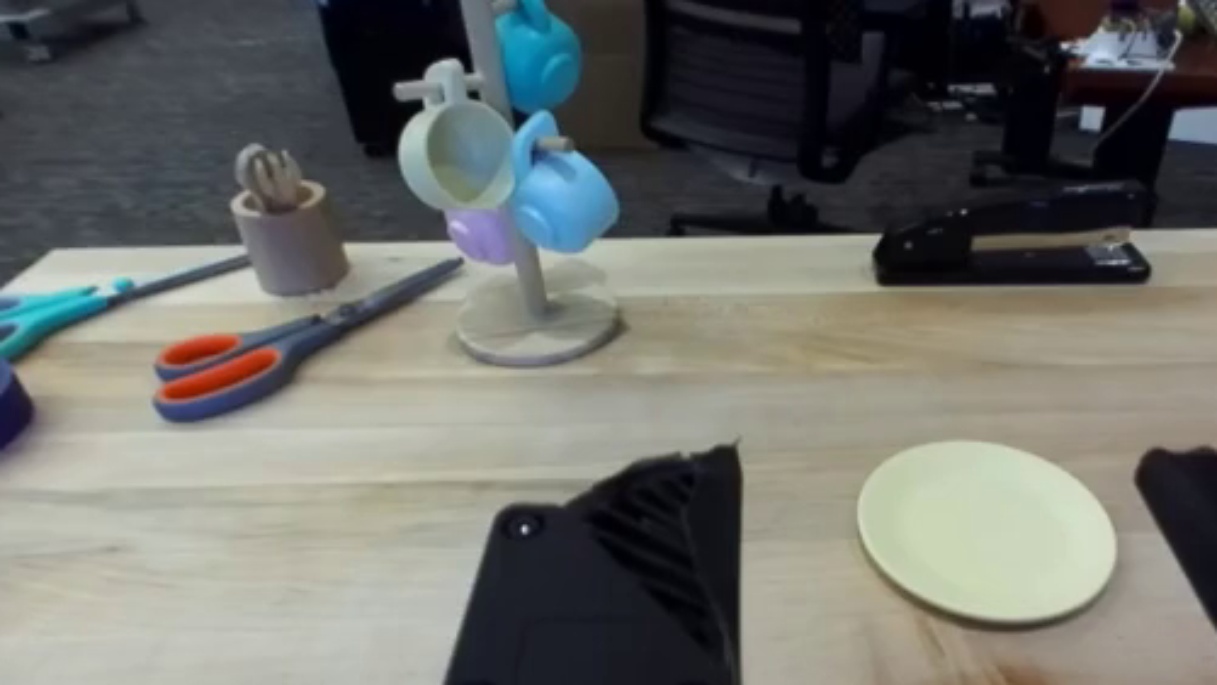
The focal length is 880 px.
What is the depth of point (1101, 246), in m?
0.609
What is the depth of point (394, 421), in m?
0.485
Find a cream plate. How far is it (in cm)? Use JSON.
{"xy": [985, 530], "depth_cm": 40.7}
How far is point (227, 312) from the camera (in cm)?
58.0
